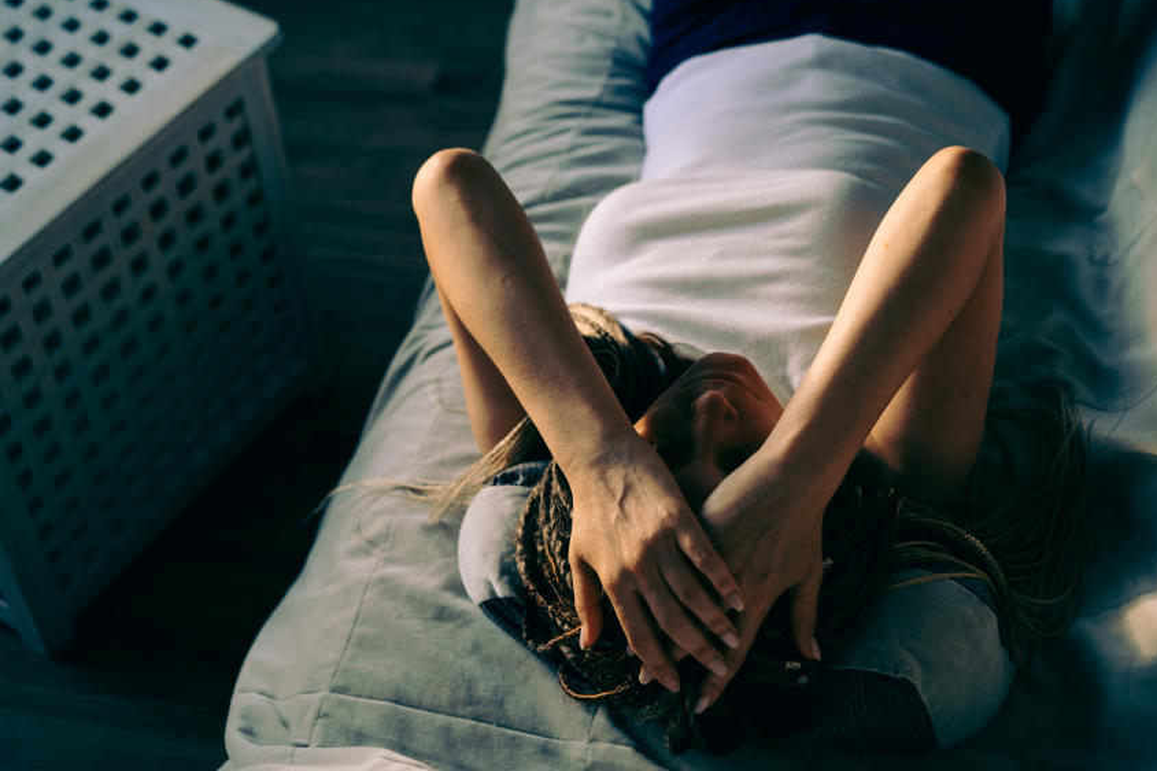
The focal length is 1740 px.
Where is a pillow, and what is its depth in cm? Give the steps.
Location: (860, 681)
Opposite edges: (461, 541), (1004, 697)
Apparent span = sqrt((1004 - 461)**2 + (697 - 541)**2) = 565 px
Actual span ~ 43.0 cm
Distance from the camera = focal length * actual span / apparent span = 1740 * 43.0 / 565 = 132.4 cm
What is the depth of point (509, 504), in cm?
141.3
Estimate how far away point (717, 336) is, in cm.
150.2
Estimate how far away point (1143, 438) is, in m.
1.469
